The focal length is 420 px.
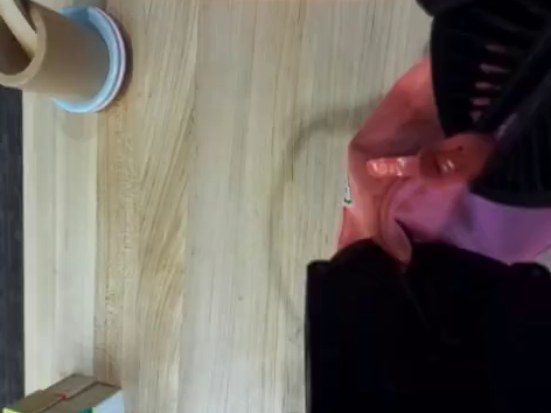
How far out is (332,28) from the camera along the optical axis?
26.8 cm

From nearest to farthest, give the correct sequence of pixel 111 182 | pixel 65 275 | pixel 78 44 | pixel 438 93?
pixel 438 93 → pixel 78 44 → pixel 111 182 → pixel 65 275

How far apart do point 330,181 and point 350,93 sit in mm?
57

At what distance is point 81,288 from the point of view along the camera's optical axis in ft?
1.25

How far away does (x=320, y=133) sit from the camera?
27.8cm

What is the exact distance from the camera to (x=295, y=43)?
0.914 ft

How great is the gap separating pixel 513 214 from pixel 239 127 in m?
0.19

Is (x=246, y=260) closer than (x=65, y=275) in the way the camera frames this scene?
Yes

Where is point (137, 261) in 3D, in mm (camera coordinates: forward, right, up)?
(353, -112, -45)

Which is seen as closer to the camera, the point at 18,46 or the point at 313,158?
the point at 313,158

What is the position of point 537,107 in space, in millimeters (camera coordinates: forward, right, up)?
(121, 77, 29)

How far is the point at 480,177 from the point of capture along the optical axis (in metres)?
0.18

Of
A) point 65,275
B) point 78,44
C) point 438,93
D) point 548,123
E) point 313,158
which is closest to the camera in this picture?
point 548,123

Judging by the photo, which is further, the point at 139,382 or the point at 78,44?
the point at 139,382

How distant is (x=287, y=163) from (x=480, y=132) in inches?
5.58

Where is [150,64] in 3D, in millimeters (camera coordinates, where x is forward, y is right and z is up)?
(327, -94, 107)

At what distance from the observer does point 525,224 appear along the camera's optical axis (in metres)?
0.18

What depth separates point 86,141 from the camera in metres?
0.36

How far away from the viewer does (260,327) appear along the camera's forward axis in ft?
1.02

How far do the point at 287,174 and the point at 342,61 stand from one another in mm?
81

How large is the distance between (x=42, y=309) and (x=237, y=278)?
0.695 ft

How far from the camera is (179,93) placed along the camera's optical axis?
0.32 meters

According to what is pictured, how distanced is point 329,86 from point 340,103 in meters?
0.01
